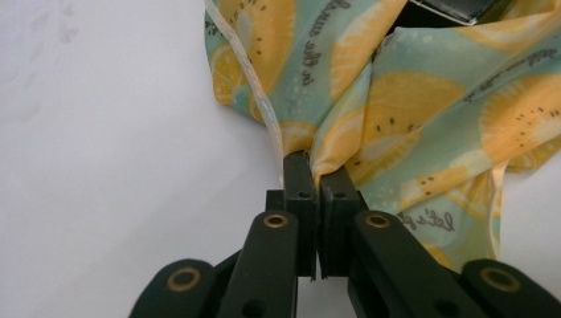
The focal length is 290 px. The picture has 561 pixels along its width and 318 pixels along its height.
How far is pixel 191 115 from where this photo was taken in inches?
5.77

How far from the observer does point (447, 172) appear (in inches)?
3.57

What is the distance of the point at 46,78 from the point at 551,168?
10.13 inches

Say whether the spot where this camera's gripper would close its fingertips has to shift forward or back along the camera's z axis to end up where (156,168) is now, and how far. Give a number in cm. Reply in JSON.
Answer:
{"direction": "forward", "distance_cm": 2.5}

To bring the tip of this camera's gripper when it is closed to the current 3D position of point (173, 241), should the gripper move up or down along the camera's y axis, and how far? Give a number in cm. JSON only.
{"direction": "down", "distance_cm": 2.9}

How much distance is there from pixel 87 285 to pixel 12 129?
106 mm

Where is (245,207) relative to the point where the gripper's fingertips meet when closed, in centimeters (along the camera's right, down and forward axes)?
(-2.5, 1.3, 1.2)

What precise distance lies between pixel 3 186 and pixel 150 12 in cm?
12.6

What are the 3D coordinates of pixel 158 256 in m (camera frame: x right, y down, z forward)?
(-0.053, 0.042, 0.124)

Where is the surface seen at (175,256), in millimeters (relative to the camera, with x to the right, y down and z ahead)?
(-45, 42, 123)

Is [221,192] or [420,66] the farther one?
[221,192]

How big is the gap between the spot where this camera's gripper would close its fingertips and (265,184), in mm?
22

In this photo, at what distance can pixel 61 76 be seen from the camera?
0.170 meters

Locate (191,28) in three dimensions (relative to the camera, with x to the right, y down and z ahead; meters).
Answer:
(-0.053, -0.077, 0.168)

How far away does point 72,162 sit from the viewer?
14.8 centimetres

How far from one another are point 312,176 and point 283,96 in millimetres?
28

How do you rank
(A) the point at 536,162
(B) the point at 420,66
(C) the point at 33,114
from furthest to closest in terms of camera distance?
(C) the point at 33,114 → (A) the point at 536,162 → (B) the point at 420,66

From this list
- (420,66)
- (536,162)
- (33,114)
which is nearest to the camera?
(420,66)

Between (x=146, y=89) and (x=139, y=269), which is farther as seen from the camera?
(x=146, y=89)

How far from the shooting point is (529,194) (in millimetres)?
109

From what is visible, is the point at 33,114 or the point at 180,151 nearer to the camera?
the point at 180,151

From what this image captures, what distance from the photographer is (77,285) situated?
0.125m

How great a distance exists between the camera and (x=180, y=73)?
0.157m

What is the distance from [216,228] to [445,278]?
0.093m

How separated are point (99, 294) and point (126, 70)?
11.7 centimetres

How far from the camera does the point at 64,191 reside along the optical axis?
0.142 metres

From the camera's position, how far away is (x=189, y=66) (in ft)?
0.518
